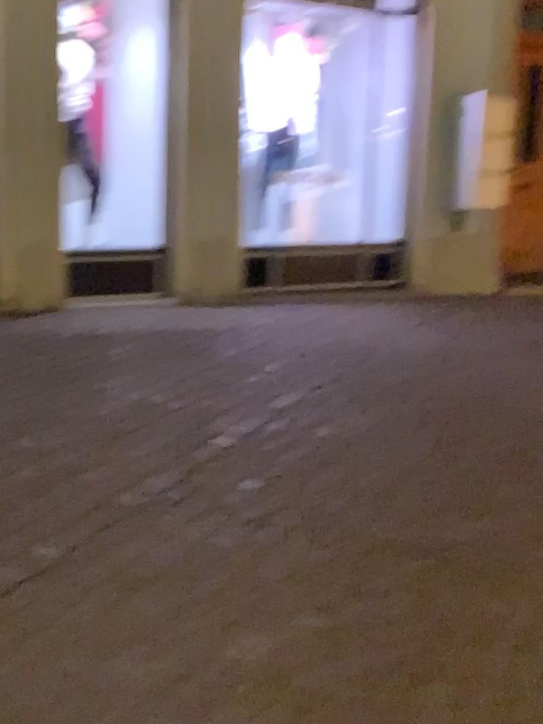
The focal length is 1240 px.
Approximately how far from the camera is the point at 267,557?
392cm

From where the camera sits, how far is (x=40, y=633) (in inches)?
124

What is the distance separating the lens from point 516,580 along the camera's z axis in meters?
4.02

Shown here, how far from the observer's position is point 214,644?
324 centimetres

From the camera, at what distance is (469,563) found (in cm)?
413

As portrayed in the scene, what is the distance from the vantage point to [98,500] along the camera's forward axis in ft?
13.7
